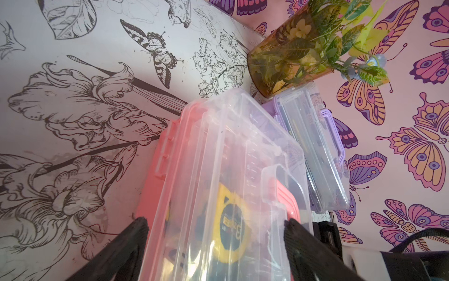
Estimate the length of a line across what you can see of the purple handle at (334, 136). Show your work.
Actual size ≈ 12.2 cm
Opposite edges: (324, 108), (343, 161)
Apparent size = √((343 − 324)² + (161 − 108)²) = 56 px
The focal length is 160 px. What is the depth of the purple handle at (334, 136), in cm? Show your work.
Distance from the camera = focal length × actual size ÷ apparent size = 160 × 12.2 ÷ 56 = 34.9 cm
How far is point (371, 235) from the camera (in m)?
0.583
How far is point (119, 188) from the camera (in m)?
0.161
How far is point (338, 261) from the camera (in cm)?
6.1
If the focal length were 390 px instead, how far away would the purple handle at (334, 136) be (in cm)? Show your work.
Distance from the camera = focal length × actual size ÷ apparent size = 390 × 12.2 ÷ 56 = 85.0 cm
